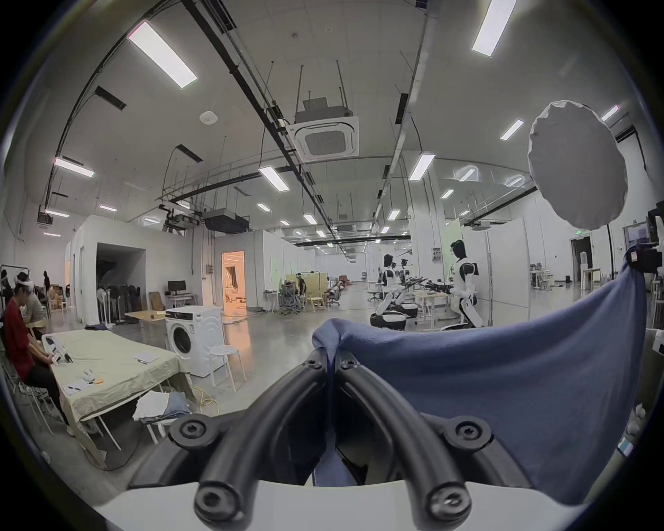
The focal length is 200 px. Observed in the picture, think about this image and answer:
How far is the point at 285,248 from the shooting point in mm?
8549

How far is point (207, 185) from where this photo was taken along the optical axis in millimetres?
6116

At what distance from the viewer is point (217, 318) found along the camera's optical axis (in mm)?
2309

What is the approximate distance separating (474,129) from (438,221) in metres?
3.294

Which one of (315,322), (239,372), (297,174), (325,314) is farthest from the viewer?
(325,314)

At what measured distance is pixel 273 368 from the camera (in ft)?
7.863

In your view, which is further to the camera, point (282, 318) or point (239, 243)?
point (239, 243)

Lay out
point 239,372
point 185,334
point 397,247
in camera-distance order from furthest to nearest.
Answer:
1. point 397,247
2. point 239,372
3. point 185,334

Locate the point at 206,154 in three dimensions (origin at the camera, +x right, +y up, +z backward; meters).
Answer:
(-3.984, 3.579, -4.764)

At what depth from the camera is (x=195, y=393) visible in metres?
1.456

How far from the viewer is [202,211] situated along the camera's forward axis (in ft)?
20.532

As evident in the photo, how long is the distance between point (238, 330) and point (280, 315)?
214.9cm

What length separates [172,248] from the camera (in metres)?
5.587

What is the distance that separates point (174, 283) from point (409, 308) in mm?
7486

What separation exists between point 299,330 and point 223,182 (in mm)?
4183

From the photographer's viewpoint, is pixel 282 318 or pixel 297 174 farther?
pixel 282 318

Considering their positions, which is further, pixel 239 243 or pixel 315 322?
pixel 239 243

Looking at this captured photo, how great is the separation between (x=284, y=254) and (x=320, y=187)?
3.342 m

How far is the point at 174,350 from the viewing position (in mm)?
1843

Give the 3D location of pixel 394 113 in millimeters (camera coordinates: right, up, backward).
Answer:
(1621, 4013, -3979)

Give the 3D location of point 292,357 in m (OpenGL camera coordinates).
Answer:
(-0.619, -1.432, -2.835)

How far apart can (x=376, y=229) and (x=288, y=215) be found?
410.8 centimetres

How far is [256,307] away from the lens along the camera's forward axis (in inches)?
273.50
